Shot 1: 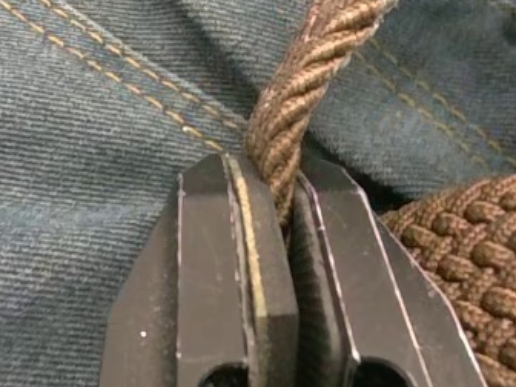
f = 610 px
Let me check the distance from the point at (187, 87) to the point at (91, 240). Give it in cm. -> 3.3 cm
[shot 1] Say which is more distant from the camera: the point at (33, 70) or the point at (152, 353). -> the point at (33, 70)
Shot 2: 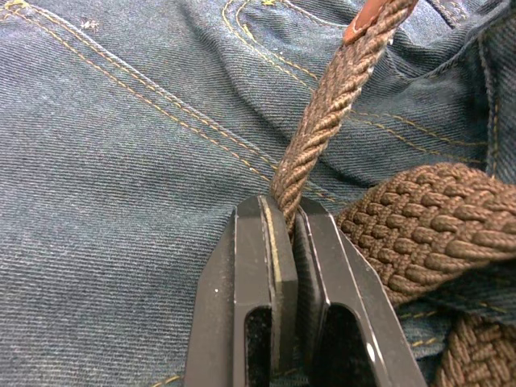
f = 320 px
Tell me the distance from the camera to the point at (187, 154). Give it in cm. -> 11.2 cm
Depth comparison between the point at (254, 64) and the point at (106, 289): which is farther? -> the point at (254, 64)
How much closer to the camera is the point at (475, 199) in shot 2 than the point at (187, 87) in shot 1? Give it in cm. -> 3.9 cm
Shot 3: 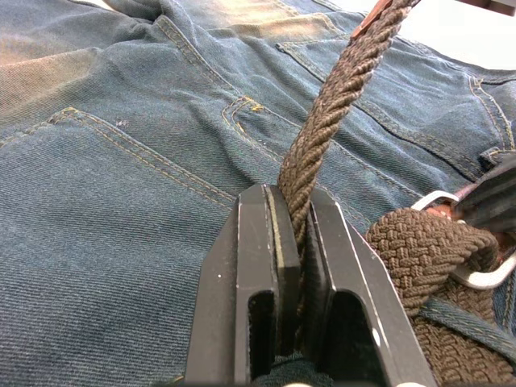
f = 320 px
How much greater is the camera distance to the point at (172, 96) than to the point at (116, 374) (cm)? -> 11.6 cm
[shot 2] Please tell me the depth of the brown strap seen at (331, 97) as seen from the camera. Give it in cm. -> 7.8 cm
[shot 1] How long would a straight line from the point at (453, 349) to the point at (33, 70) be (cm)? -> 8.3 cm
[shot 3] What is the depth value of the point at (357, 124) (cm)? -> 20.8 cm
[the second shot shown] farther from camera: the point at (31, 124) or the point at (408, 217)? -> the point at (31, 124)
